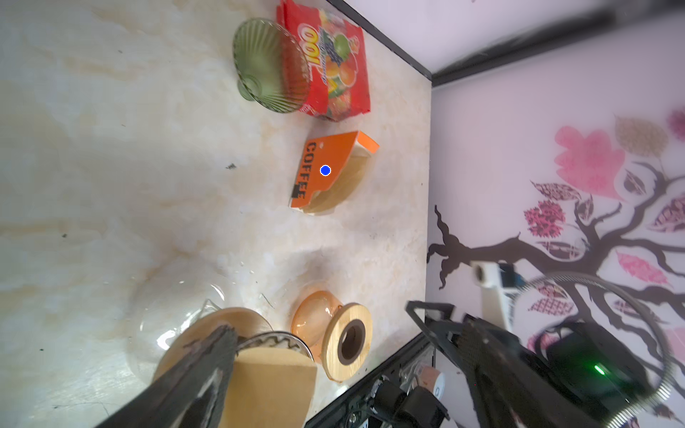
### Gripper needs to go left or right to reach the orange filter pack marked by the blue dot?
left

